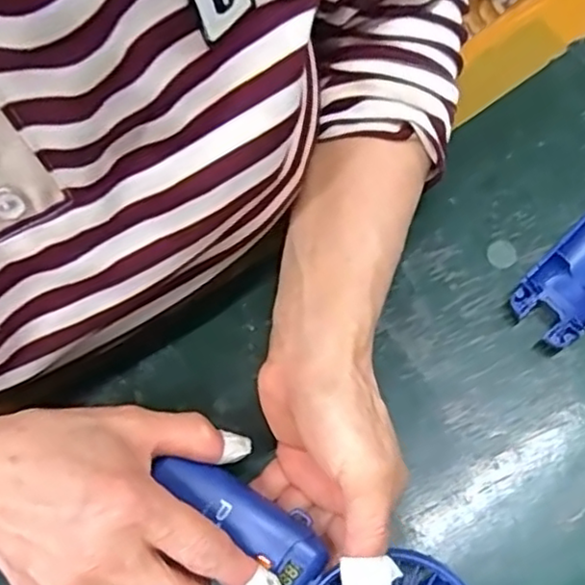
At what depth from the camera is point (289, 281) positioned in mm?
315

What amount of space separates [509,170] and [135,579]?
11.87 inches

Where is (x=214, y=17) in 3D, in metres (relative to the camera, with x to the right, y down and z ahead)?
(-0.022, -0.085, 0.246)

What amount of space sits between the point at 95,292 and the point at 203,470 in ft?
0.29

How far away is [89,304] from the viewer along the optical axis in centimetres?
29.2

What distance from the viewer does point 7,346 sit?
0.28m

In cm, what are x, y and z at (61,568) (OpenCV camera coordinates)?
(-8.6, 10.5, 24.6)

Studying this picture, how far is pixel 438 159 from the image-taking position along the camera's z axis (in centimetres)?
34.0

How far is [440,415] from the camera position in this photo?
0.34 m

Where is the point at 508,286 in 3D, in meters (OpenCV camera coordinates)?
(0.124, -0.003, 0.363)

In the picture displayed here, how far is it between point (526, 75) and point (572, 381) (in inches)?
7.69

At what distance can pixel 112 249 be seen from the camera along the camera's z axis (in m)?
0.28

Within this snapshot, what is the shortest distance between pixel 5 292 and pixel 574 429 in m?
0.27

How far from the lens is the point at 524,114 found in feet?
1.33

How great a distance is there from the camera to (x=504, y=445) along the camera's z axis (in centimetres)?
32.8

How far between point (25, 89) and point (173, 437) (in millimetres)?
136

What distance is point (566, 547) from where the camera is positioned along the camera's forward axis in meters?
0.30

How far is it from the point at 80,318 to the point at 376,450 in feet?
0.44
